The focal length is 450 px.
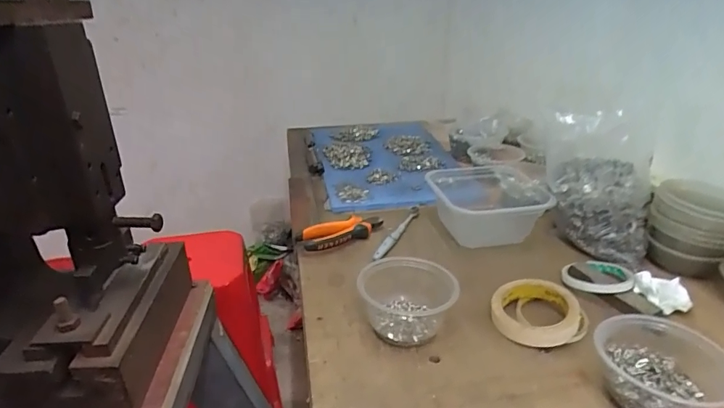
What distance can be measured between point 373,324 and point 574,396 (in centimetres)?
22.2

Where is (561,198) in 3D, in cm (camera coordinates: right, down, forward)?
(30.2, -0.8, 68.0)

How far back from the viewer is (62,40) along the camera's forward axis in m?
0.412

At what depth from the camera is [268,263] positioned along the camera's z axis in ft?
5.436

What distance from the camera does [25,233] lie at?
1.381 feet

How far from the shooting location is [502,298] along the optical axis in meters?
0.566

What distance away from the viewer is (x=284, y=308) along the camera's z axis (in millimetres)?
1647

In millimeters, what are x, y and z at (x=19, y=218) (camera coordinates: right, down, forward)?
(-316, 14, 413)

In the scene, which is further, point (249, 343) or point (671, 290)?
point (249, 343)

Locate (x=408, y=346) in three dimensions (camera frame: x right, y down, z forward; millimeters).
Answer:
(53, 161, 508)

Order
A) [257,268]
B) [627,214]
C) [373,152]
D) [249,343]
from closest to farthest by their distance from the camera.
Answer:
[627,214] < [373,152] < [249,343] < [257,268]

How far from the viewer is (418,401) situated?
1.469ft

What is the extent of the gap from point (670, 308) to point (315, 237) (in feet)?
1.617

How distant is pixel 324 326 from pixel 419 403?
15.3 centimetres

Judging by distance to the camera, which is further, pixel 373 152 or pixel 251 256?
pixel 251 256

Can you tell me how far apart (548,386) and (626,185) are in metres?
0.376

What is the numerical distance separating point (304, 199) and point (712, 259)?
64.8cm

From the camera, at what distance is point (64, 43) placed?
1.359ft

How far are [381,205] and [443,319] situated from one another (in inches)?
12.74

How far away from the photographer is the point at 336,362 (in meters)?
0.494

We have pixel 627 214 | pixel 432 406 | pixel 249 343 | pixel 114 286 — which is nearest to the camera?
pixel 432 406

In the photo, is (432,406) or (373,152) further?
(373,152)

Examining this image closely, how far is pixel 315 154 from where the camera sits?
107.2 centimetres
